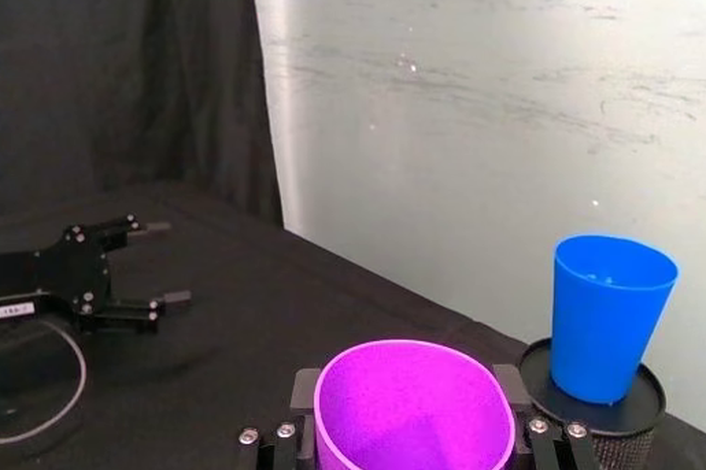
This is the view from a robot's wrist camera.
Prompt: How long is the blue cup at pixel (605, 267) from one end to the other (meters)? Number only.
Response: 0.095

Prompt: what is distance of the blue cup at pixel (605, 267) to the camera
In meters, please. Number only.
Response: 0.324

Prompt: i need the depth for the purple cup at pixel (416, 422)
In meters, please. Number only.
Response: 0.165

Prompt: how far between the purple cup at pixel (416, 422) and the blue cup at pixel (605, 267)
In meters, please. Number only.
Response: 0.206

